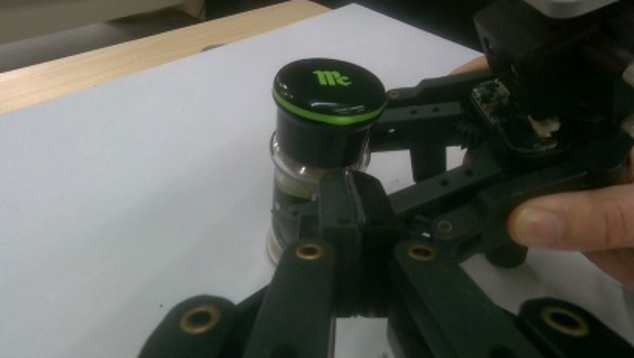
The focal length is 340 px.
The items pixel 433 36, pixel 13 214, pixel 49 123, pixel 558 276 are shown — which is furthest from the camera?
pixel 433 36

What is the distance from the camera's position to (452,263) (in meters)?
0.068

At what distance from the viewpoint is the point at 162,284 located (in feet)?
0.558

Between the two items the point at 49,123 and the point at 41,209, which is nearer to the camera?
the point at 41,209

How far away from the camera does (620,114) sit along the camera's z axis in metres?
0.103

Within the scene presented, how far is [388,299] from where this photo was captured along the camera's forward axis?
79 mm

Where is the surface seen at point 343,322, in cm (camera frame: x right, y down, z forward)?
(1.3, 7.2, 17.0)

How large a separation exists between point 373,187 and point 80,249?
167mm

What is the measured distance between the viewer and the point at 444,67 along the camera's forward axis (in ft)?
1.327

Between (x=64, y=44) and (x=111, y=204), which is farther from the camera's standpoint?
(x=64, y=44)

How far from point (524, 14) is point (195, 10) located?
87.46 inches

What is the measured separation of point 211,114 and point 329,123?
0.615ft

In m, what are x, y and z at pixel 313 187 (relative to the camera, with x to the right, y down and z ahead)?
(-0.001, 0.003, 0.134)

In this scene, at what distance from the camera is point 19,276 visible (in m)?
0.163

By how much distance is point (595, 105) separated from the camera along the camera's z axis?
0.105 meters

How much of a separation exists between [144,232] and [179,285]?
0.041m

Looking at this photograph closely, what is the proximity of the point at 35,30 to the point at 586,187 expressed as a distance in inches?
61.80

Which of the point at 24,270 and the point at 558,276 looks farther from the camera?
the point at 558,276

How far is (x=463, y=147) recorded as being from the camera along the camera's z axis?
0.156m

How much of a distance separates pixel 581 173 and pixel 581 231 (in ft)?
0.061

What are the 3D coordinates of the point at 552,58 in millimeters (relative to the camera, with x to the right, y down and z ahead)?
(68, -35, 98)

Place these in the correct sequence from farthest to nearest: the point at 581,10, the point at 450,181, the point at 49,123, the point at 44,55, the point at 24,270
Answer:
the point at 44,55, the point at 49,123, the point at 24,270, the point at 450,181, the point at 581,10

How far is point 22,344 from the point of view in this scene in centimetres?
14.3
